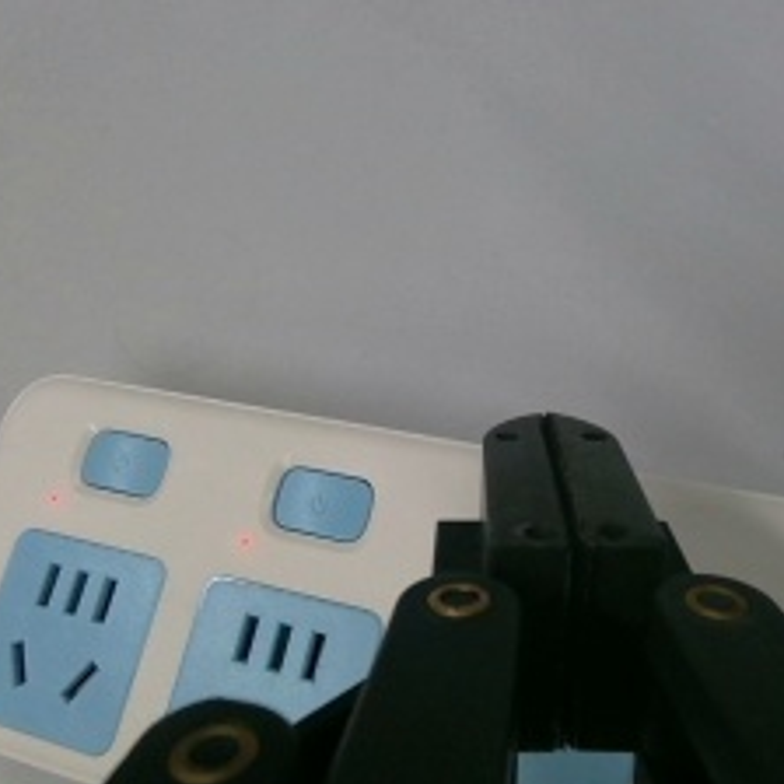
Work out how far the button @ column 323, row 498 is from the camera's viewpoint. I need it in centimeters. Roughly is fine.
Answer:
around 13 centimeters
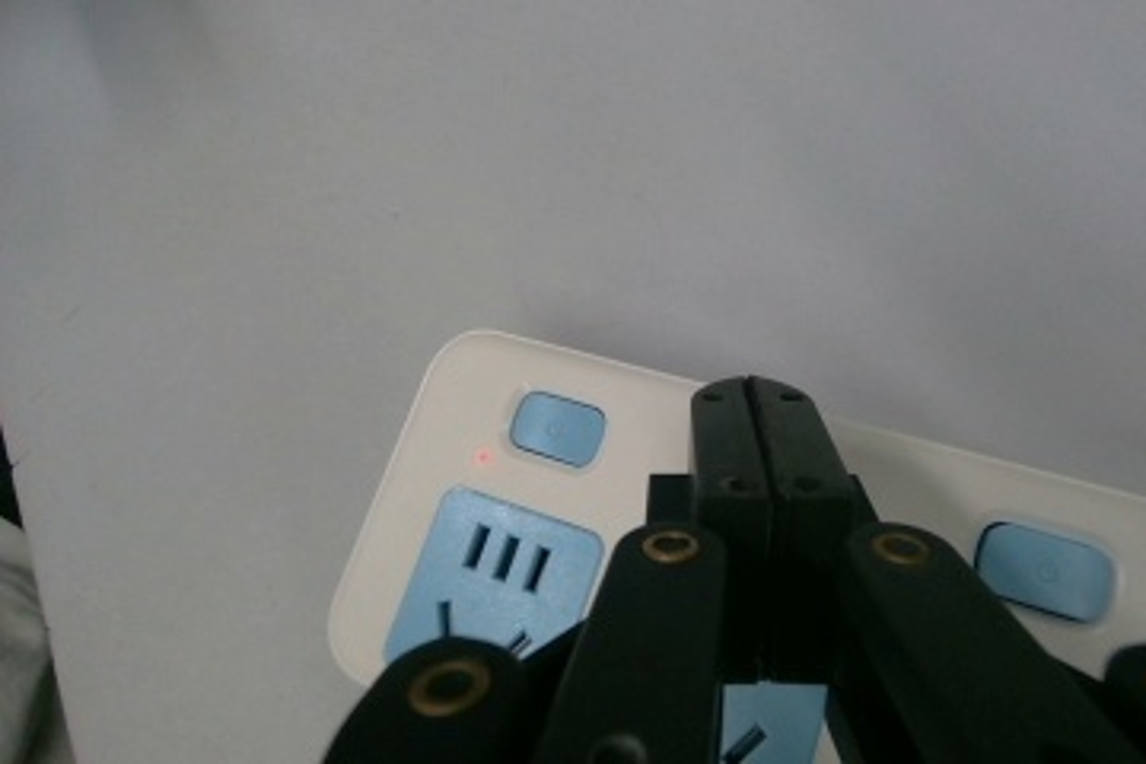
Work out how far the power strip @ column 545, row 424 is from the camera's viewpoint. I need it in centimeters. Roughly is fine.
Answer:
around 13 centimeters
